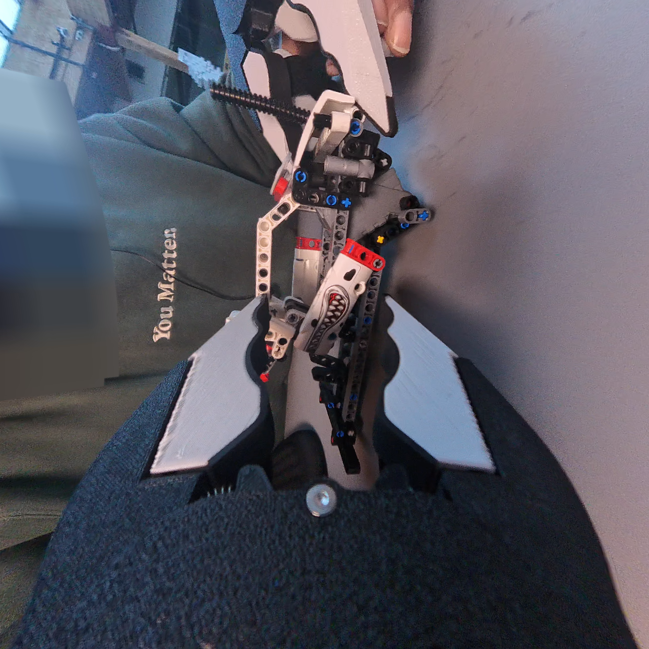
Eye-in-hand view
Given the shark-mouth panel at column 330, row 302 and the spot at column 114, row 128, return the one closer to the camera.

The shark-mouth panel at column 330, row 302.

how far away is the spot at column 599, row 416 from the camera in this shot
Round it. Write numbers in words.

Eight centimetres.

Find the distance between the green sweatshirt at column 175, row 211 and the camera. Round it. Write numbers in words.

Thirty-two centimetres.

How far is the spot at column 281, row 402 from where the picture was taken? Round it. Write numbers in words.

Forty centimetres.

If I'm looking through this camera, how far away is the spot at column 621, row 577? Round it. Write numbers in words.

Seven centimetres.

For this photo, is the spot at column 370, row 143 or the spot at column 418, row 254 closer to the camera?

The spot at column 370, row 143.

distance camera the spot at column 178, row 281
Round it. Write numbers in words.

Thirty-one centimetres.

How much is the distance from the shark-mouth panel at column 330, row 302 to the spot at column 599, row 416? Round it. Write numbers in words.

Eleven centimetres.

